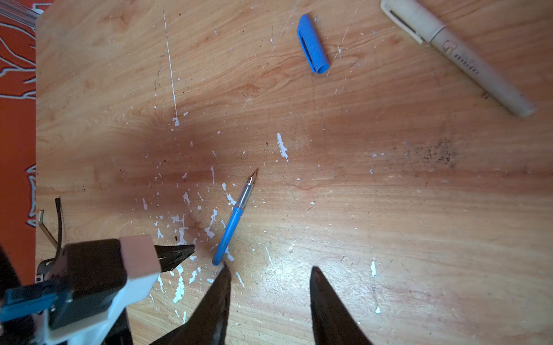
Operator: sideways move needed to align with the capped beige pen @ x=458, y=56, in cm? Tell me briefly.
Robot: Roughly 14.3 cm right.
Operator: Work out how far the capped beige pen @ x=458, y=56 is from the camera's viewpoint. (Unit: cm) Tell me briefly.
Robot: I'd estimate 14.4 cm.
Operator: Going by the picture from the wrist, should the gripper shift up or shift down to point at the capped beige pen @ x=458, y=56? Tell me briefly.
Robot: Nudge it up.
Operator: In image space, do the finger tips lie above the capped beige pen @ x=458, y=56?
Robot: No.
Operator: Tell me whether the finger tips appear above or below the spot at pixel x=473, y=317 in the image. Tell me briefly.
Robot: The finger tips appear above the spot at pixel x=473, y=317 in the image.
